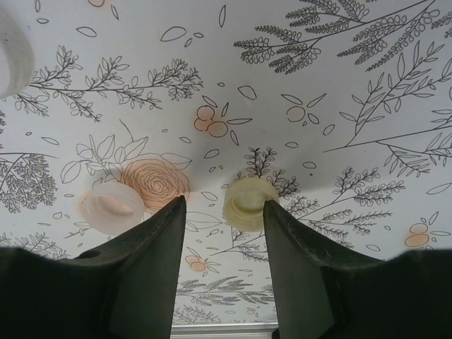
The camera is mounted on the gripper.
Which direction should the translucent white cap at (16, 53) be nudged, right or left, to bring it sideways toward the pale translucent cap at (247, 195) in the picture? right
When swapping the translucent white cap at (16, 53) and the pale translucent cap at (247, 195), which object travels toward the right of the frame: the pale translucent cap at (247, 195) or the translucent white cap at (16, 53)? the translucent white cap
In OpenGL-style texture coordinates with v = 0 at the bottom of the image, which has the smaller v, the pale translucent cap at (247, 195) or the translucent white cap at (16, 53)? the pale translucent cap
